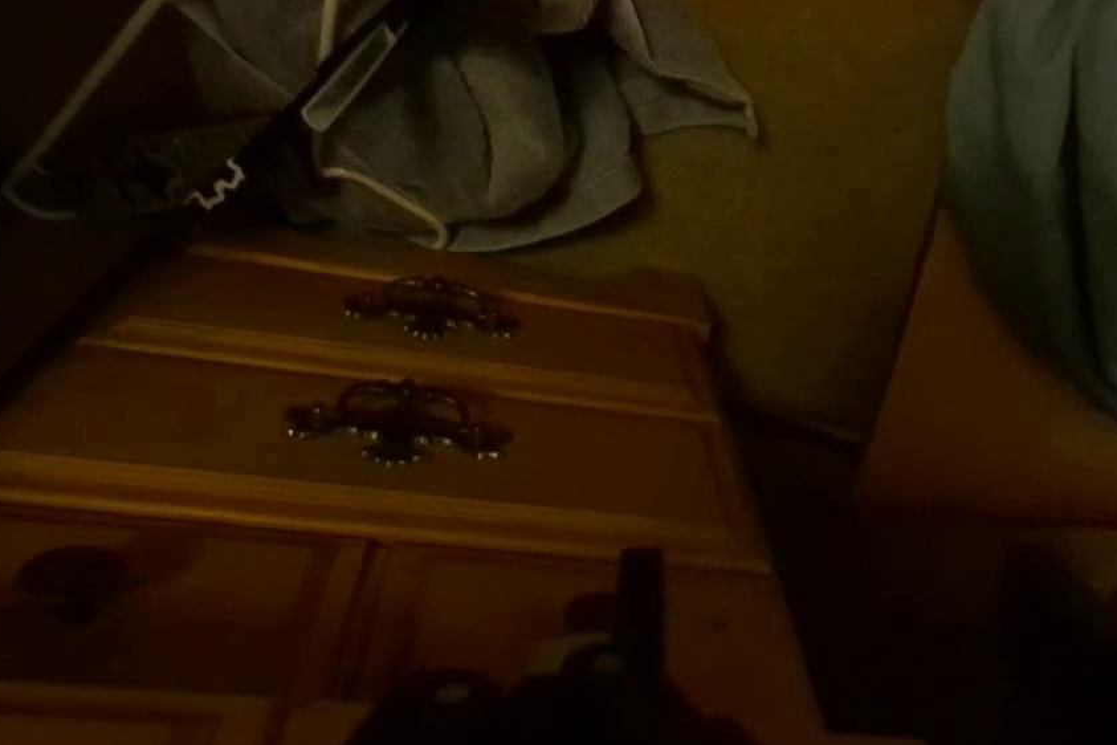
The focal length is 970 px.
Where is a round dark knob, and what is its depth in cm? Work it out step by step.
Pixel: (72, 575)
Opposite edges: (36, 555), (107, 597)
Span in the image = √((107 - 36)² + (597 - 555)²) = 82 px
True span ≈ 2.9 cm
Depth = focal length × true span / span in the image = 970 × 2.9 / 82 = 34.3 cm
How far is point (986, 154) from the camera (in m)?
0.341
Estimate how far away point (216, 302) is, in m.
0.571
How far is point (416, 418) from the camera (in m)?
0.490
